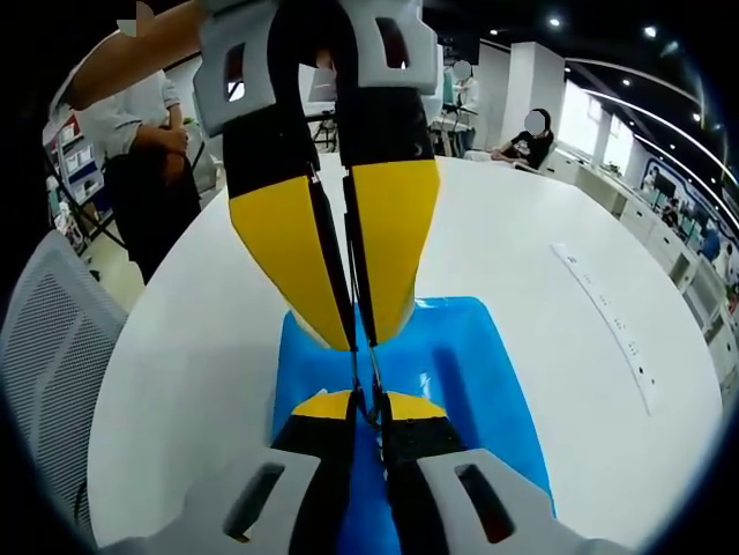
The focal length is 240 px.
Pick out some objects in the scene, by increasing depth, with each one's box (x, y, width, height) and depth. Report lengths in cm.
1. blue plastic tray: [273, 298, 278, 257]; 16.6 cm
2. white cabinet: [540, 150, 40, 34]; 214.9 cm

